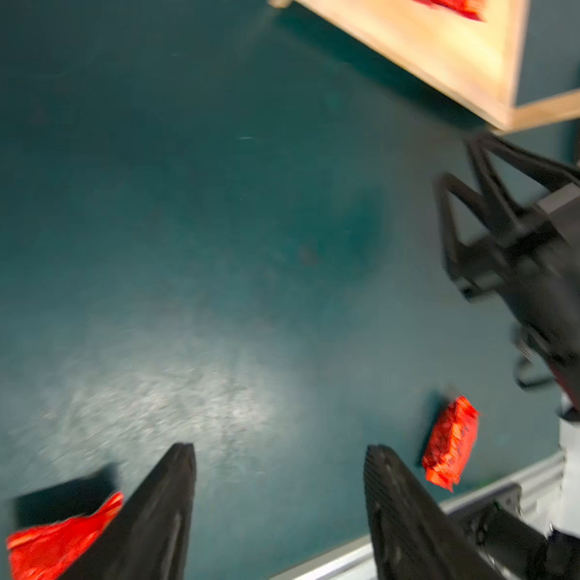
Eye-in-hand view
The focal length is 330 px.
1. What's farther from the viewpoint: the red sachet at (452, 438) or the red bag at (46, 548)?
red sachet
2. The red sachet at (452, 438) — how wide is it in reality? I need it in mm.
49
